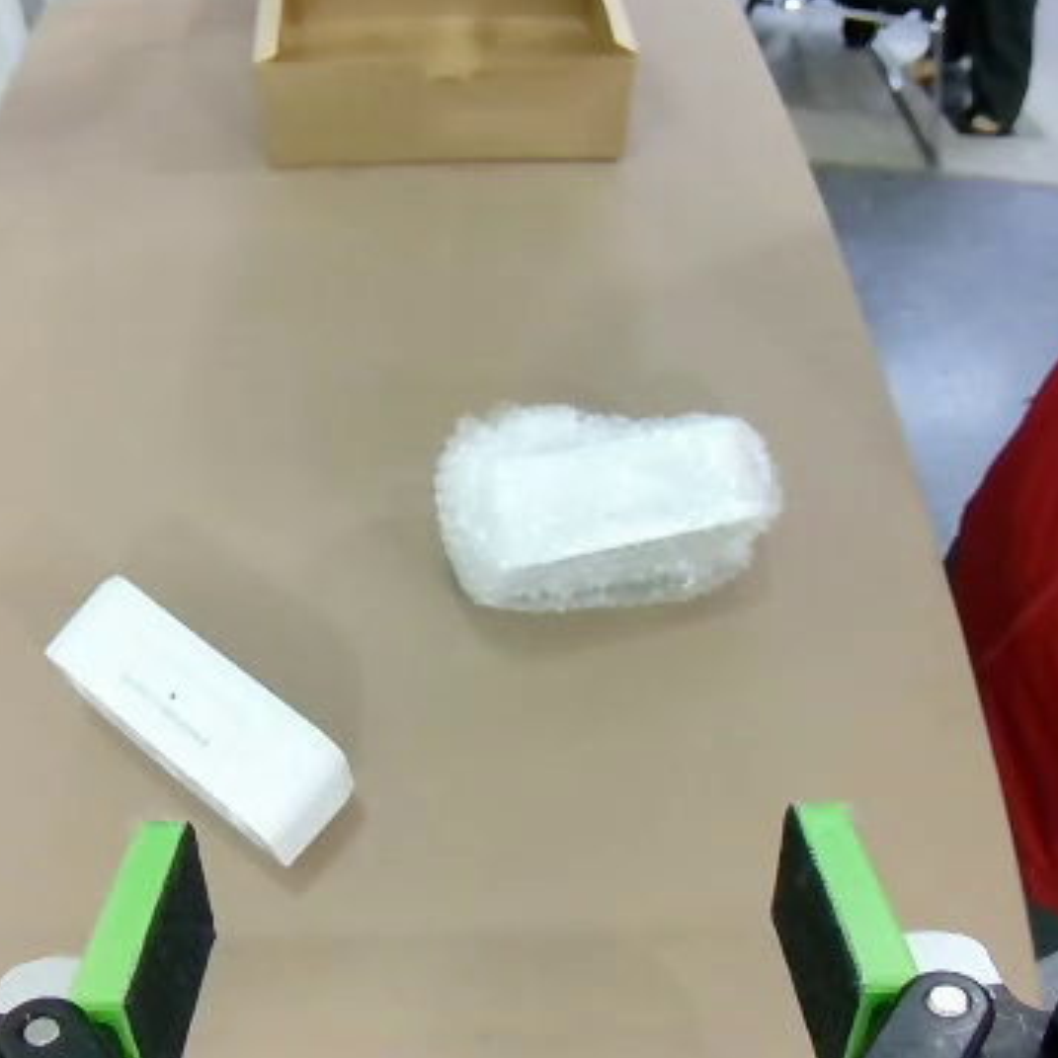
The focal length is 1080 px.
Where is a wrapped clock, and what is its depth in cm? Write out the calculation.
Location: (603, 511)
Edges: (437, 509), (780, 509)
Apparent span = 780 - 437 = 343 px
Real span ≈ 15.5 cm
Depth = focal length · real span / apparent span = 1080 · 15.5 / 343 = 48.8 cm
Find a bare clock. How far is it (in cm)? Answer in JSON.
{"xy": [197, 715], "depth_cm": 41.7}
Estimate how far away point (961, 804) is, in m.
0.477
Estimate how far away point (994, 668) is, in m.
0.649
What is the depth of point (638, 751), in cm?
49.0
